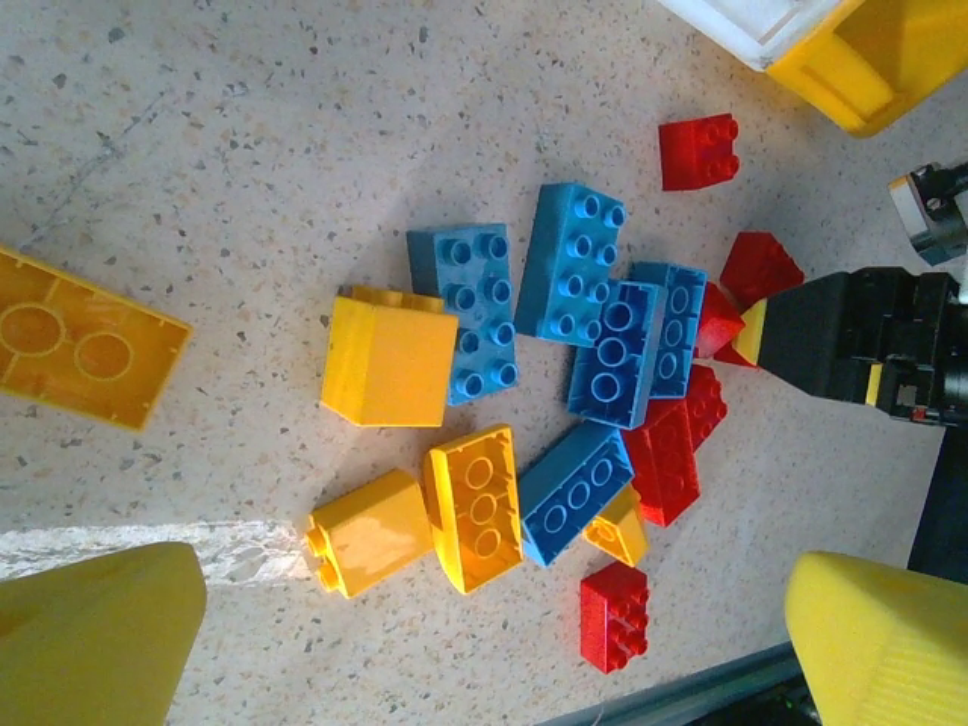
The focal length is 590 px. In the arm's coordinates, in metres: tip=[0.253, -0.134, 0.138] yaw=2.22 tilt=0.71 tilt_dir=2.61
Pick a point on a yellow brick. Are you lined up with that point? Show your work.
Yellow brick: at (365, 536)
Where the gripper would land if lowered straight down: (251, 399)
Error right in the picture ≈ 0.030 m
Error up in the picture ≈ -0.053 m
Picture right, in the arm's axes = (cos(yaw), sin(yaw)) = (cos(2.22), sin(2.22)) = (-0.605, 0.797)
Picture up, in the arm's axes = (-sin(yaw), cos(yaw)) = (-0.797, -0.605)
Move = error right × picture right + error up × picture up = 0.030 × (-0.605, 0.797) + (-0.053) × (-0.797, -0.605) = (0.024, 0.056) m
Target = tip + move = (0.253, -0.134) + (0.024, 0.056) = (0.277, -0.078) m
Distance to move = √(0.024² + 0.056²) = 0.061 m
Lined up (within 0.02 m)? 0.061 ≥ 0.02, so no
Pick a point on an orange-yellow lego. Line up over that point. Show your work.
Orange-yellow lego: at (82, 348)
Where the gripper would land if lowered straight down: (251, 399)
Error right in the picture ≈ -0.046 m
Error up in the picture ≈ 0.026 m
Picture right, in the arm's axes = (cos(yaw), sin(yaw)) = (cos(2.22), sin(2.22)) = (-0.605, 0.797)
Picture up, in the arm's axes = (-sin(yaw), cos(yaw)) = (-0.797, -0.605)
Move = error right × picture right + error up × picture up = -0.046 × (-0.605, 0.797) + 0.026 × (-0.797, -0.605) = (0.007, -0.052) m
Target = tip + move = (0.253, -0.134) + (0.007, -0.052) = (0.260, -0.186) m
Distance to move = √(0.007² + (-0.052)²) = 0.052 m
Lined up before the move (within 0.02 m)? 0.052 ≥ 0.02, so no
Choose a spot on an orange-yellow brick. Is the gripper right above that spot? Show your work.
Orange-yellow brick: at (390, 339)
Where the gripper would land if lowered straight down: (251, 399)
Error right in the picture ≈ 0.034 m
Error up in the picture ≈ 0.020 m
Picture right, in the arm's axes = (cos(yaw), sin(yaw)) = (cos(2.22), sin(2.22)) = (-0.605, 0.797)
Picture up, in the arm's axes = (-sin(yaw), cos(yaw)) = (-0.797, -0.605)
Move = error right × picture right + error up × picture up = 0.034 × (-0.605, 0.797) + 0.020 × (-0.797, -0.605) = (-0.037, 0.015) m
Target = tip + move = (0.253, -0.134) + (-0.037, 0.015) = (0.216, -0.119) m
Distance to move = √((-0.037)² + 0.015²) = 0.040 m
Lined up (within 0.02 m)? 0.040 ≥ 0.02, so no
